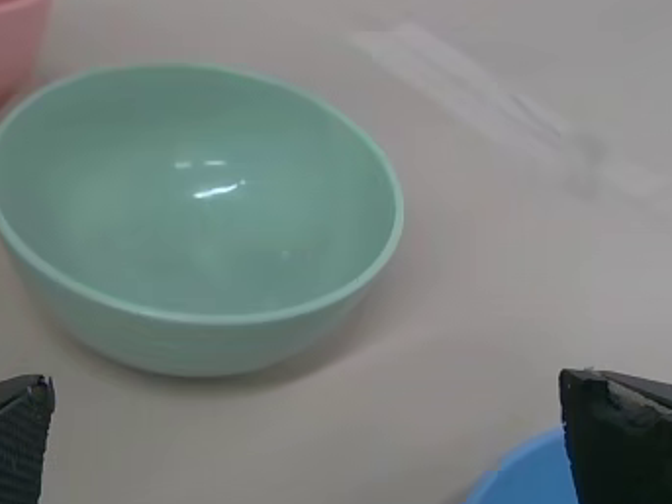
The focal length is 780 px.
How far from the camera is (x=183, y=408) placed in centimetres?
23.5

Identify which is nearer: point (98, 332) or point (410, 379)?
point (98, 332)

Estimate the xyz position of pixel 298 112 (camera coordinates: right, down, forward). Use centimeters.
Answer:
(-1.5, -5.2, 29.4)

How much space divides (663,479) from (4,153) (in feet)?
0.70

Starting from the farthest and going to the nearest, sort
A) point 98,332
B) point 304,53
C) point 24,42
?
point 304,53 > point 24,42 > point 98,332

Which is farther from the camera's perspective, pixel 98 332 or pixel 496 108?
pixel 496 108

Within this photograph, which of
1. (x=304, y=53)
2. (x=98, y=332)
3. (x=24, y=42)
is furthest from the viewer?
(x=304, y=53)

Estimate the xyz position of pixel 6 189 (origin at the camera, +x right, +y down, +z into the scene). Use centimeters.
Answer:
(-10.3, -2.0, 23.1)

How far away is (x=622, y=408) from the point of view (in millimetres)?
89

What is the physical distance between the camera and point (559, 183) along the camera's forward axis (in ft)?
1.29

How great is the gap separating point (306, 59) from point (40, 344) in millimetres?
244

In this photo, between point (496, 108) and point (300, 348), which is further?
point (496, 108)

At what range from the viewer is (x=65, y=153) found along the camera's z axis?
26.6 cm

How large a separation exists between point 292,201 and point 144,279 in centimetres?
6.7

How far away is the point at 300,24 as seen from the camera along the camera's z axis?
0.46 m

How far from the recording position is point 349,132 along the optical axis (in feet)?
0.93

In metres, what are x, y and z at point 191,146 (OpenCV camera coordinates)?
(-0.058, -0.042, 0.304)

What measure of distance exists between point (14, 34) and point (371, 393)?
0.17 metres

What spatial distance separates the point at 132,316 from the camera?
0.653 ft

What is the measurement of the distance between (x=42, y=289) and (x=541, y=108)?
32.0cm

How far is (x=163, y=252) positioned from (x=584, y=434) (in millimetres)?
206

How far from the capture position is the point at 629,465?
85 millimetres

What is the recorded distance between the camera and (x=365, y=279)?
0.22 meters
